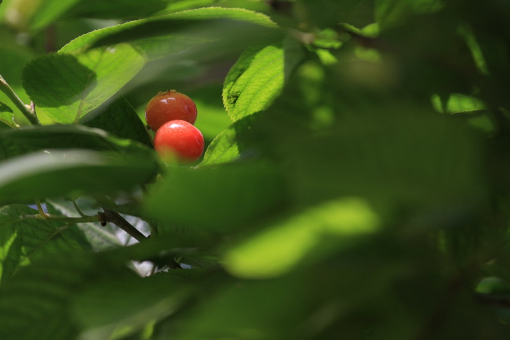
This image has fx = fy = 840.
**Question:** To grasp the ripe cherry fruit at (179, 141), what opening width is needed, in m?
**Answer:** 0.015 meters

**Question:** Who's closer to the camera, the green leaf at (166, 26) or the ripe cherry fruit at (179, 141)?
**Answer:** the green leaf

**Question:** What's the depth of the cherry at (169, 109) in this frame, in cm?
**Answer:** 26.7 centimeters

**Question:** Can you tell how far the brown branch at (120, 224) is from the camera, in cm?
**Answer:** 24.1 centimeters

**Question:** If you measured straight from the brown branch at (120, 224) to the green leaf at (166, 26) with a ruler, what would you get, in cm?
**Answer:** 6.9 centimeters

